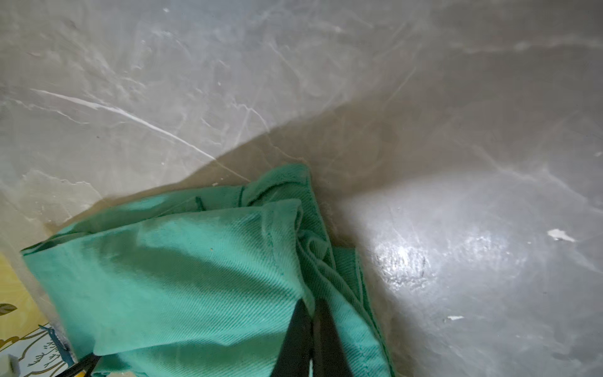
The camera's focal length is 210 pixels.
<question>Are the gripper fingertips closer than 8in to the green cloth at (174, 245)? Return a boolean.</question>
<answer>True</answer>
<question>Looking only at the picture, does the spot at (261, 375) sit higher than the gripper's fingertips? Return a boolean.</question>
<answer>False</answer>
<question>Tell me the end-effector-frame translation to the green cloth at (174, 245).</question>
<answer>4.0in left, then 0.9in down, then 2.6in forward</answer>
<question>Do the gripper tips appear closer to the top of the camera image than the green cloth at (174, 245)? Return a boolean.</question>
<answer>False</answer>
